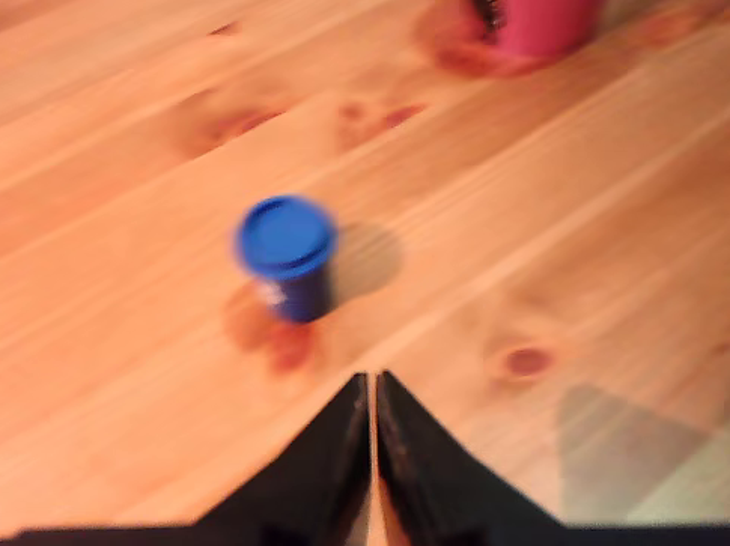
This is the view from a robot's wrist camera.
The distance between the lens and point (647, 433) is 0.227 meters.
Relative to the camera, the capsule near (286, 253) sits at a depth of 0.232 meters.
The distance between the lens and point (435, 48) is 0.366 meters.
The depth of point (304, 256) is 0.230 meters.
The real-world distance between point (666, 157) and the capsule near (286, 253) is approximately 0.180 meters.
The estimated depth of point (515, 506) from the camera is 0.082 meters.
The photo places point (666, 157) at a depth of 0.302 meters.
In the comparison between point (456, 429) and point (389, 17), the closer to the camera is point (456, 429).
